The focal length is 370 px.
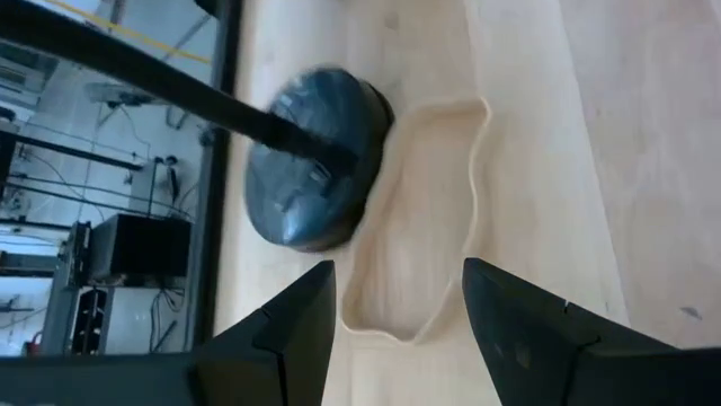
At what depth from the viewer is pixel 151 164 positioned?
9.291 ft

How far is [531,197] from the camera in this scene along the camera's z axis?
0.167m

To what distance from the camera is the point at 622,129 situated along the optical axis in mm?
149

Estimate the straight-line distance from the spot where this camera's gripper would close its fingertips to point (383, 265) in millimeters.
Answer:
104

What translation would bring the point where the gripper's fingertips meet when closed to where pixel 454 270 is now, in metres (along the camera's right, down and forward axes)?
(0.035, 0.013, 0.073)

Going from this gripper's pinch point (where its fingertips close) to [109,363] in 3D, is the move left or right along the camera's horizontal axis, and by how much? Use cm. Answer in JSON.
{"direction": "left", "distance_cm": 3.5}

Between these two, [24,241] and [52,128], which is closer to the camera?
[24,241]

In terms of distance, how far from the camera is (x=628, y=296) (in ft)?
0.447

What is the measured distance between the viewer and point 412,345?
18.9cm

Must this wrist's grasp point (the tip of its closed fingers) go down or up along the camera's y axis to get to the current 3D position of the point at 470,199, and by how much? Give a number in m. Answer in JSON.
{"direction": "up", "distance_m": 0.023}

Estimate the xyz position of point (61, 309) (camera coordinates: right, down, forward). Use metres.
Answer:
(-1.553, 0.528, 1.855)

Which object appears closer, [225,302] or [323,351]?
[323,351]

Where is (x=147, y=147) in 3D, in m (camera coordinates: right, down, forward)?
(-1.780, -0.489, 2.980)

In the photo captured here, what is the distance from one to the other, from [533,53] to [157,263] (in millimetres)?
2039

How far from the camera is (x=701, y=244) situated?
126mm

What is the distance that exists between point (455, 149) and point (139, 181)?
326.5 centimetres

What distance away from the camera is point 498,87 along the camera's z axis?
0.190 metres

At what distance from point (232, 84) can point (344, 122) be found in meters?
0.218

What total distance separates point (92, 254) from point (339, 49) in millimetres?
2147

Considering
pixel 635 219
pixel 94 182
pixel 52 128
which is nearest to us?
pixel 635 219

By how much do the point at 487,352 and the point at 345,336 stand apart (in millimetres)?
143

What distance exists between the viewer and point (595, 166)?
0.153 metres

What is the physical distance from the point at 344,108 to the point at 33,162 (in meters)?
4.441

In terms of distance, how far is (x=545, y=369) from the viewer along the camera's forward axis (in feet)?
0.217

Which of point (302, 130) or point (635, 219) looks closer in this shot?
point (635, 219)

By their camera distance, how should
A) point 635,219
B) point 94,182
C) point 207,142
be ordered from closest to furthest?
1. point 635,219
2. point 207,142
3. point 94,182

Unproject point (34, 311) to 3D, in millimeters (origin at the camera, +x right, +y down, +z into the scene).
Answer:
(-2465, 786, 2706)
